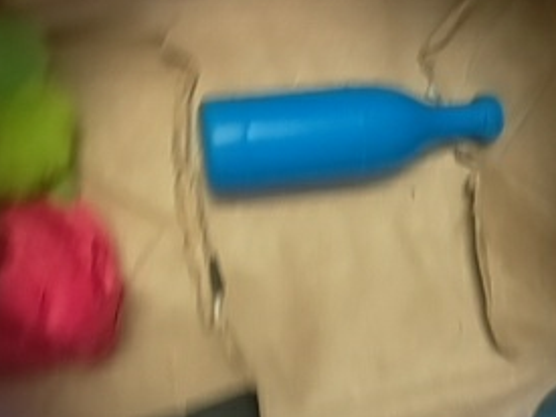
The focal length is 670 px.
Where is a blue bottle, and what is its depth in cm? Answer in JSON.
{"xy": [310, 138], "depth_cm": 22.8}
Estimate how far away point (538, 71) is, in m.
0.258
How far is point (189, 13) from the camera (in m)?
0.257
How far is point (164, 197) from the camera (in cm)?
24.7
